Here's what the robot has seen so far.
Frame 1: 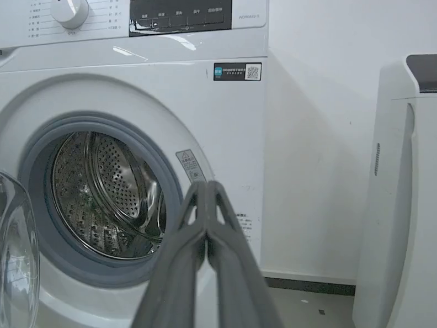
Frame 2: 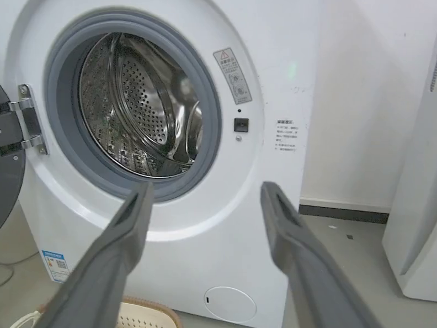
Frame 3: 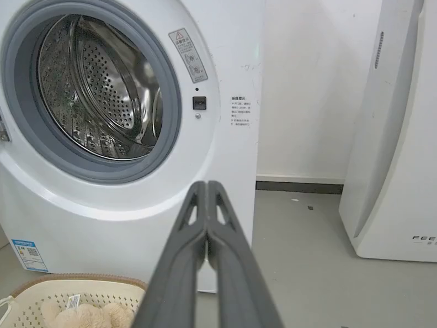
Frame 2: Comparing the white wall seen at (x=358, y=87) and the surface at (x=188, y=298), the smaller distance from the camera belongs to the surface at (x=188, y=298).
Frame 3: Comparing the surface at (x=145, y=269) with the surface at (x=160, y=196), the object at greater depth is the surface at (x=145, y=269).
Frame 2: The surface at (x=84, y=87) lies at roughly 55.2 cm from the camera.
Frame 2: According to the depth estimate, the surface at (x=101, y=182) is 54.3 cm from the camera.
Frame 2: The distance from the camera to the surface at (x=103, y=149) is 61.9 cm.
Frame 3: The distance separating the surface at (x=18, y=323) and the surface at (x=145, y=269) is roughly 26.8 cm.
